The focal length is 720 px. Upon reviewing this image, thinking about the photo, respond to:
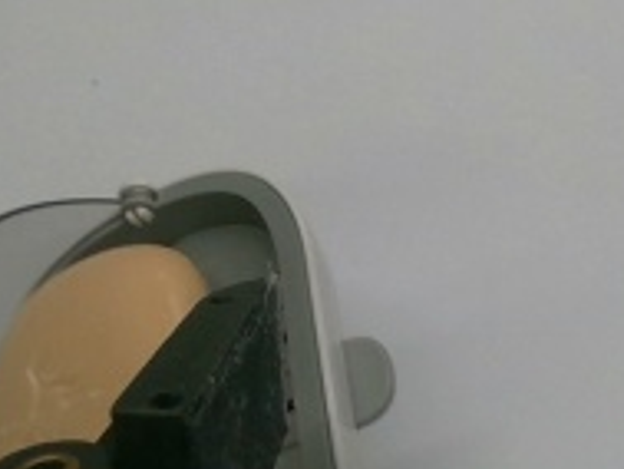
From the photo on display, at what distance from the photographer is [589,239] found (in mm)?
232

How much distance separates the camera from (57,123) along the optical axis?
0.896ft

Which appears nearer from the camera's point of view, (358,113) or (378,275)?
(378,275)

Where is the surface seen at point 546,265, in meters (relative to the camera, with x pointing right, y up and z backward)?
(0.077, -0.010, -0.226)

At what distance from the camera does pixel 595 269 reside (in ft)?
0.737

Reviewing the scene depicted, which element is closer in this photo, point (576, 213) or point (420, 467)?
point (420, 467)

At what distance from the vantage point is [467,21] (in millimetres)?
308

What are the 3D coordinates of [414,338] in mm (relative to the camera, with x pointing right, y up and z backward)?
(31, -31, -211)

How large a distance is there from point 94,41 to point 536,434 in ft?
0.741

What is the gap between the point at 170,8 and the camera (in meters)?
0.315

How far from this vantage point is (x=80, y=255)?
0.611 feet

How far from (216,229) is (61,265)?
3.8 centimetres

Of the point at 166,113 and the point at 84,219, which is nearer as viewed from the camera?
the point at 84,219

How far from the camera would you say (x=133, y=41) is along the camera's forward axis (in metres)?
0.302

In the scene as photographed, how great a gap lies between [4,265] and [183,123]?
0.110 metres

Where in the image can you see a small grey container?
(312, 388)

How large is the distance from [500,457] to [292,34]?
19.3 cm

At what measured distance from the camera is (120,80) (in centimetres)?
28.7
